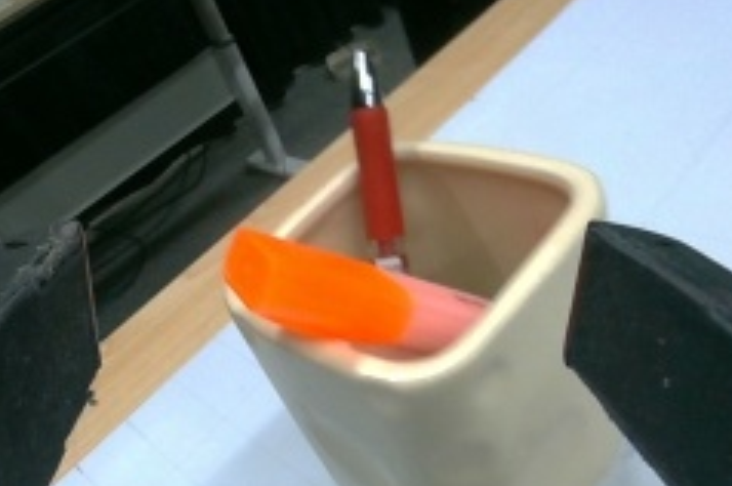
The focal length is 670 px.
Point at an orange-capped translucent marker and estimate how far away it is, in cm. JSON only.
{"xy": [333, 299], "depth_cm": 14.8}
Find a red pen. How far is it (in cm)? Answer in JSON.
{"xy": [373, 139], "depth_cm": 19.6}
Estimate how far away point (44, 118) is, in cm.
152.0
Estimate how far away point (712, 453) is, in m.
0.080
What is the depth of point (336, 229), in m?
0.205
